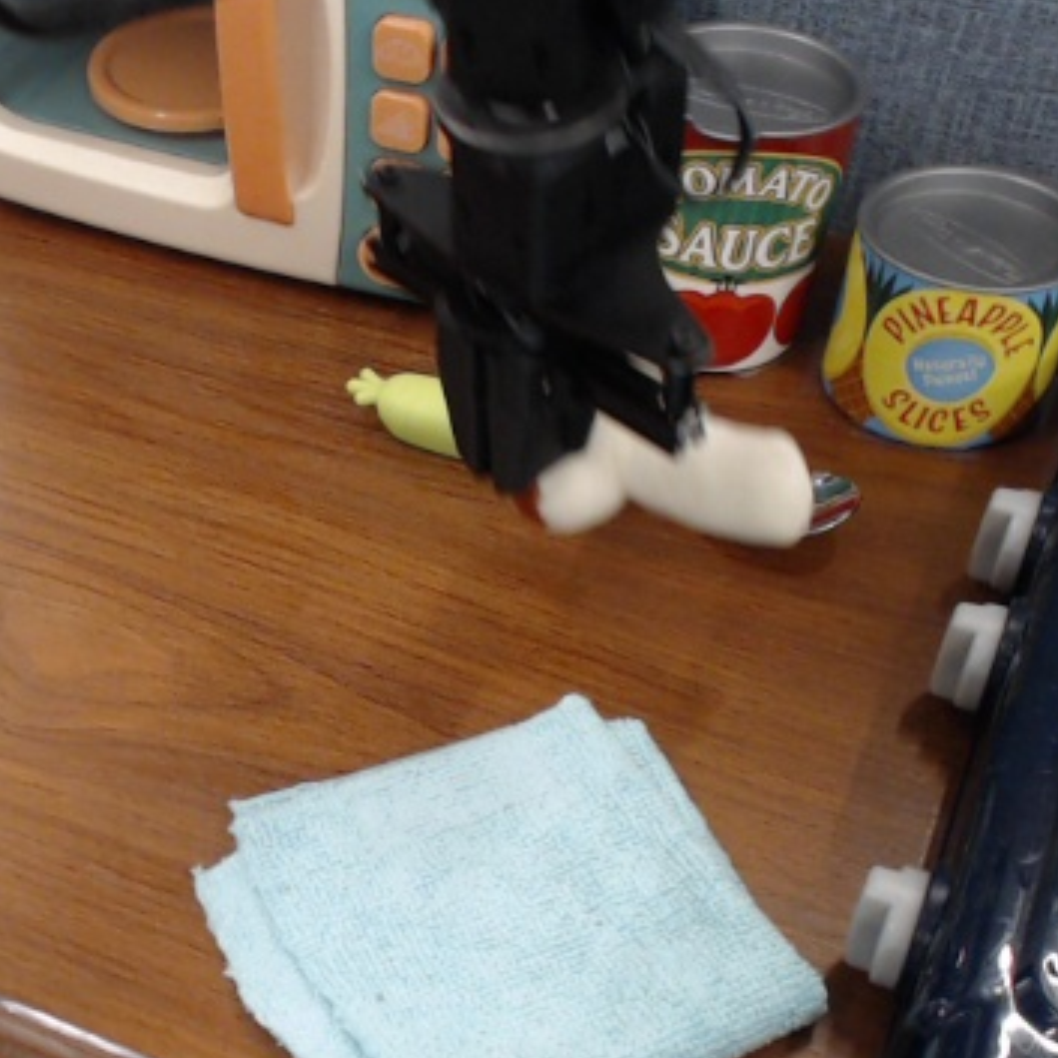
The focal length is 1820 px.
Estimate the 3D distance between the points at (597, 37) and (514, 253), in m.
0.050
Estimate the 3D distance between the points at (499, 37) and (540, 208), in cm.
3.7
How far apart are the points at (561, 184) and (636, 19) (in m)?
0.036
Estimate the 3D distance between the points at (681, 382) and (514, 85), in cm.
7.3
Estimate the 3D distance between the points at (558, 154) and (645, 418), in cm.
6.5
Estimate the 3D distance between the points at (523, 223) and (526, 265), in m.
0.011
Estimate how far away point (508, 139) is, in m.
0.364
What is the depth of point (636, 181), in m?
0.397
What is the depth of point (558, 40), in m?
0.350
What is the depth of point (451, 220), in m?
0.420
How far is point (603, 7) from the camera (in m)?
0.354
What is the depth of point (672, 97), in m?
0.388
